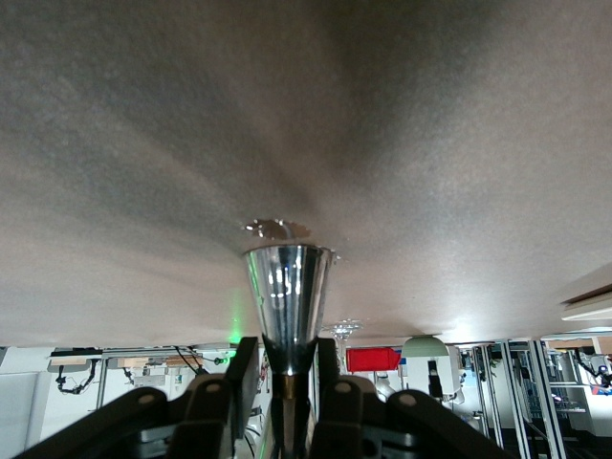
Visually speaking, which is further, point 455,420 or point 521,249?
point 521,249

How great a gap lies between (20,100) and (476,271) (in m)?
0.204

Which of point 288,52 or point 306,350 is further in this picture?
point 306,350

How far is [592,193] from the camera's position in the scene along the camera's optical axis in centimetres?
10.5

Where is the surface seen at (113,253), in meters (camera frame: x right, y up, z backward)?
(-0.077, -0.008, -0.144)

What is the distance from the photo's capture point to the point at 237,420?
0.416 ft

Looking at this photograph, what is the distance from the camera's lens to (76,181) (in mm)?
85

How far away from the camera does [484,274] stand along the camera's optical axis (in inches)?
8.51

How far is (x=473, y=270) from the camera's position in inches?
7.98

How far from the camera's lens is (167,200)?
0.098 m

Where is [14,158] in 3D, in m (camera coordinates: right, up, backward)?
(-0.060, 0.015, -0.075)

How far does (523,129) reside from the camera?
0.073 m

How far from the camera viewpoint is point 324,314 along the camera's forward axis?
0.383 m

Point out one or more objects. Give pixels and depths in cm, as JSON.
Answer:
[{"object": "shiny metal measuring cup", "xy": [286, 288], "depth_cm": 14.1}]

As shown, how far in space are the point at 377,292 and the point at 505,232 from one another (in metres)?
0.130

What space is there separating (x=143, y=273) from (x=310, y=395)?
0.098 metres

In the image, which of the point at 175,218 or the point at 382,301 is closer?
the point at 175,218

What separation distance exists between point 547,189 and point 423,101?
0.200 feet
